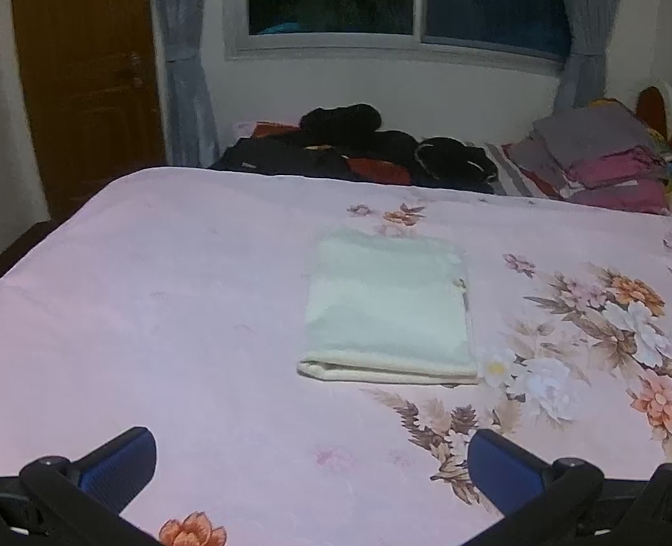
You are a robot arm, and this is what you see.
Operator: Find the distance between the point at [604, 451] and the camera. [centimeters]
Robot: 37.3 centimeters
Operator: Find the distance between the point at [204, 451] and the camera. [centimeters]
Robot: 36.8 centimeters
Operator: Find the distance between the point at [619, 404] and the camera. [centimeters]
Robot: 42.3 centimeters
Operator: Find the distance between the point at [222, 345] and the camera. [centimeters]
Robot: 48.5 centimeters
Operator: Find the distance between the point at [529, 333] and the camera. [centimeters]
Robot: 52.3 centimeters
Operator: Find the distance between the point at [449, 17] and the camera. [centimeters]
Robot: 195.7 centimeters
